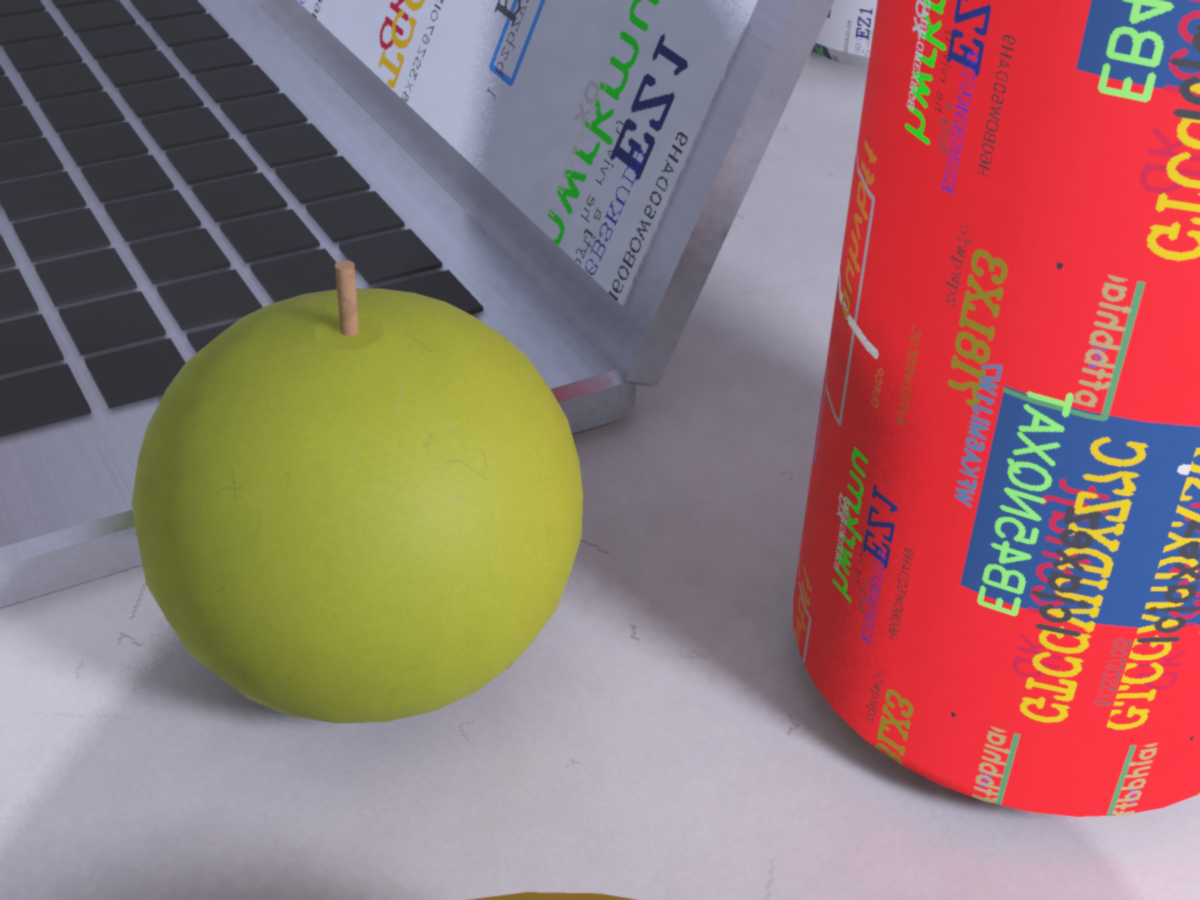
(1) Please identify which of the spot at pixel (785, 497) and the spot at pixel (1001, 164) is nearest the camera. Tell me briefly.
Solution: Going with the spot at pixel (1001, 164).
(2) Tell me how far into the scene the spot at pixel (121, 274) sits, measured from the camera. (Unit: centimeters) Tell me briefly.
Solution: Depth: 31.0 centimeters.
(3) Does the spot at pixel (370, 686) appear deeper in the image than the spot at pixel (426, 157)? Return a boolean.
Solution: False
(4) Give me the range from the camera to the spot at pixel (260, 669). (Unit: centimeters) Tell me briefly.
Solution: Approximately 20.6 centimeters.
